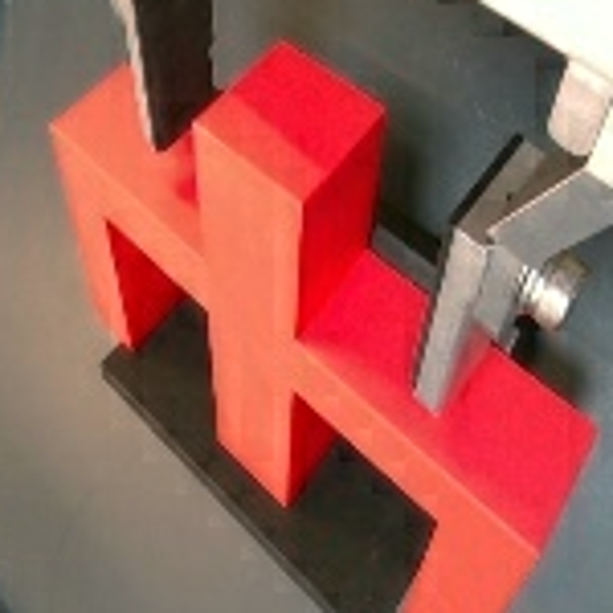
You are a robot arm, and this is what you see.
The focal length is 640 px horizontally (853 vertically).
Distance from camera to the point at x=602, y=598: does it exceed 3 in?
yep
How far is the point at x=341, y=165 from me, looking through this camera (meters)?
The camera is 0.134 m from the point at x=341, y=165.
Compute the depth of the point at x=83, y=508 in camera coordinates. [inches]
I'd estimate 11.2 in.
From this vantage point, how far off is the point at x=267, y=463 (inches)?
7.7 in or so.
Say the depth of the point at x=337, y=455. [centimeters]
Depth: 21.4 cm.
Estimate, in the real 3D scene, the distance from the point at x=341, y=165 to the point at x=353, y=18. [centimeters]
It's about 10.0 cm.
